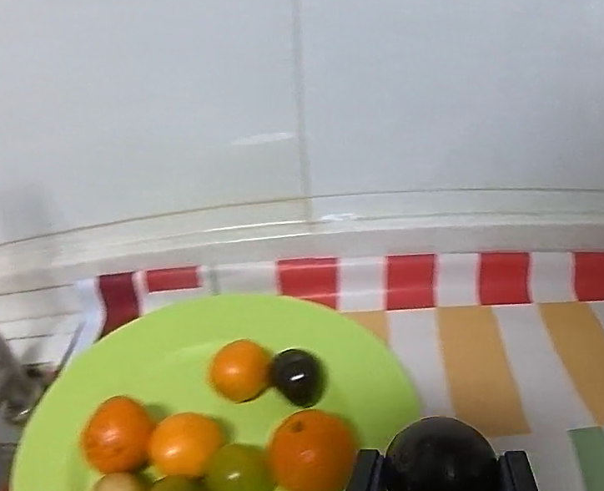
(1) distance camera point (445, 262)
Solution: approximately 33.7 centimeters
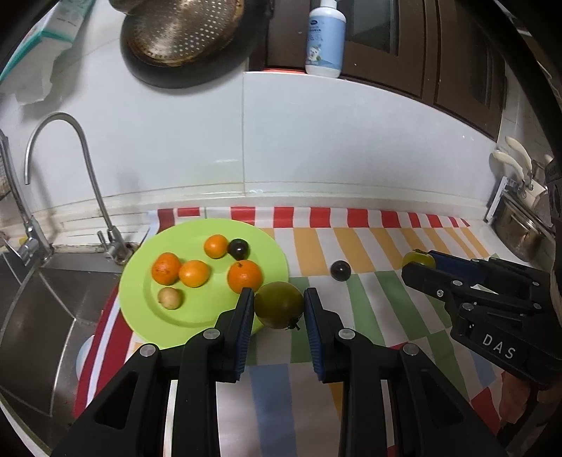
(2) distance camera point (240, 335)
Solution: approximately 8.1 centimeters
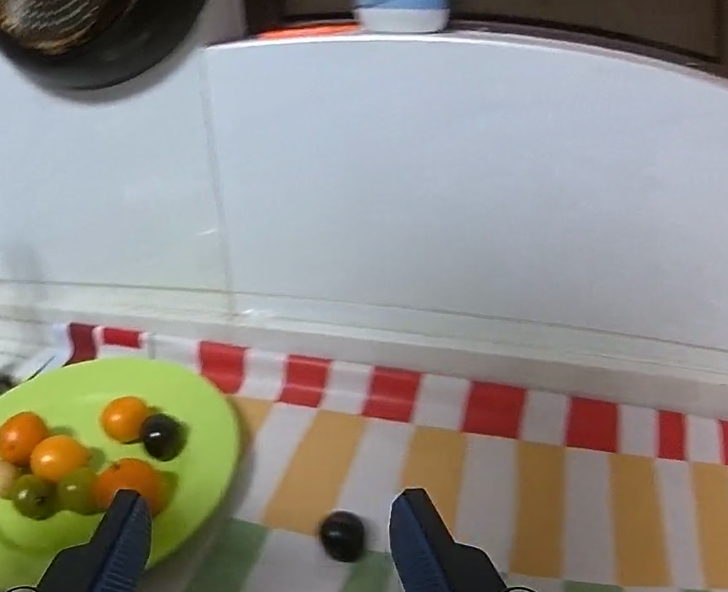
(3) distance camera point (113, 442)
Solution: approximately 31.9 centimeters
